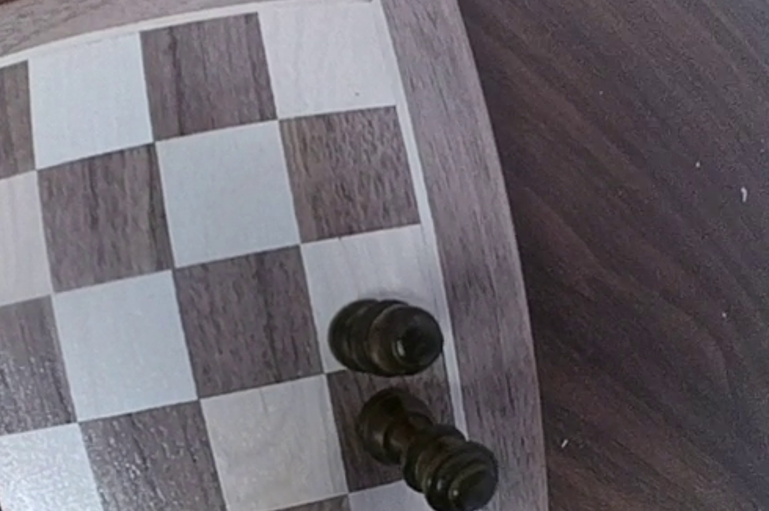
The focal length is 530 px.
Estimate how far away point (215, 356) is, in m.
0.120
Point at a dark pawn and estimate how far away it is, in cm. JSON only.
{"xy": [386, 339], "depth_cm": 8.7}
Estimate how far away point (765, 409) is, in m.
0.176
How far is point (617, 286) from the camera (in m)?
0.161
